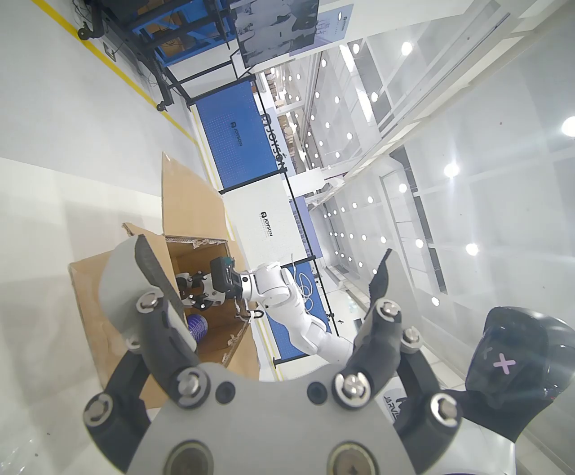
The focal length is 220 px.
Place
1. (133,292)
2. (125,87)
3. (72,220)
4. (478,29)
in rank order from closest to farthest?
(133,292) < (72,220) < (125,87) < (478,29)

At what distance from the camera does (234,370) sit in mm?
368

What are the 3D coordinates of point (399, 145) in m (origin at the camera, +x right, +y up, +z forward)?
(2.875, 2.204, 4.863)

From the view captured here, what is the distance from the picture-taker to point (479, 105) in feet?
10.847

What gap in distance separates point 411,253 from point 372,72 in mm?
4250

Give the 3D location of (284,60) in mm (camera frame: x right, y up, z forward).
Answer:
(124, 2425, 2783)

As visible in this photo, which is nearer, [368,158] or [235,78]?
[235,78]

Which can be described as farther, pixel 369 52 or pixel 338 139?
pixel 338 139

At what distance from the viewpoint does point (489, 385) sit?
1.345 feet

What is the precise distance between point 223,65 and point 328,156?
4568 millimetres

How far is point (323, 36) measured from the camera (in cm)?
257.2

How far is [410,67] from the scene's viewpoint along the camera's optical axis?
374.8cm

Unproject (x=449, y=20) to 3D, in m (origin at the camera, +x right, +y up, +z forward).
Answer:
(2.654, 3.344, 2.841)

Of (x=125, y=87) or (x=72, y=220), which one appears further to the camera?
(x=125, y=87)

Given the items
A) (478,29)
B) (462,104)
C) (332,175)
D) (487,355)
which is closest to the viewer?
(487,355)

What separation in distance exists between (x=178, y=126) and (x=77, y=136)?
175.4 centimetres

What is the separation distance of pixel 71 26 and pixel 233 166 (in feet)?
7.167

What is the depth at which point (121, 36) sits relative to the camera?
161.5cm

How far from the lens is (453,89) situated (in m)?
3.346

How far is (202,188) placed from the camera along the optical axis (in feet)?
1.389

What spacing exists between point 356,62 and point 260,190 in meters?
3.973

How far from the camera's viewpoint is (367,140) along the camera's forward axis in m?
5.088

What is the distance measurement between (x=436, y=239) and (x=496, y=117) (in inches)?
96.76
